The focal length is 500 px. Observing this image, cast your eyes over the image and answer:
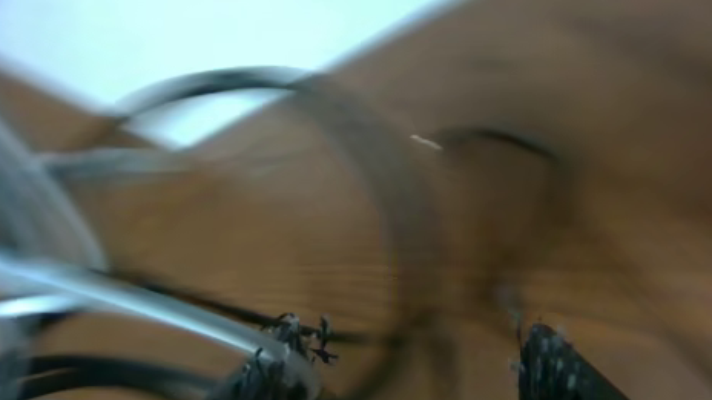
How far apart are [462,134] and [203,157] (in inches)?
23.05

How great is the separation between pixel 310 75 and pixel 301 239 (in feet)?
0.844

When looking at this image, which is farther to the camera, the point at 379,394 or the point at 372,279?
the point at 372,279

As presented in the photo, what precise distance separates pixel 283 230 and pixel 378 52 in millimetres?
230

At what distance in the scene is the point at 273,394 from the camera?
0.255ft

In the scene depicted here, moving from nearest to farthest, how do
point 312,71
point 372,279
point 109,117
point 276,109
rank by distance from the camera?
point 372,279 → point 312,71 → point 276,109 → point 109,117

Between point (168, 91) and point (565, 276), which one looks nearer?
point (565, 276)

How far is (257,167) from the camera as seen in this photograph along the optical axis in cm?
69.3

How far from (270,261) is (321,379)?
177 millimetres

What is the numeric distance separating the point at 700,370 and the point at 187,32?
64.6 cm

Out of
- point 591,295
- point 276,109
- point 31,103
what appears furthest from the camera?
point 31,103

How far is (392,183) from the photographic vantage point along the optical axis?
45.7cm

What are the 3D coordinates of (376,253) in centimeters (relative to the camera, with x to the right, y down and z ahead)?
(1.9, 4.6, 43.2)

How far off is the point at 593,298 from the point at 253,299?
14.85 inches

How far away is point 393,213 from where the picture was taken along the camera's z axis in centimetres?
43.7

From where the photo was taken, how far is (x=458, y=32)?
0.475 metres

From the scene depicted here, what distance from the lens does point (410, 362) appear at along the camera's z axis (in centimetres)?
35.4

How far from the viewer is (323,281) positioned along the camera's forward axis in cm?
47.3

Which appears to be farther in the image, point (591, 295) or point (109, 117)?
point (109, 117)

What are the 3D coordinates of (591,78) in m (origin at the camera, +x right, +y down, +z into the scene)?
(0.166, -0.085, 0.334)

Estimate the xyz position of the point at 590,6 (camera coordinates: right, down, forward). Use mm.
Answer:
(178, -148, 361)

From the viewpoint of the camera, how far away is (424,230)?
15.71 inches

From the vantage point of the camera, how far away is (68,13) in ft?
2.210
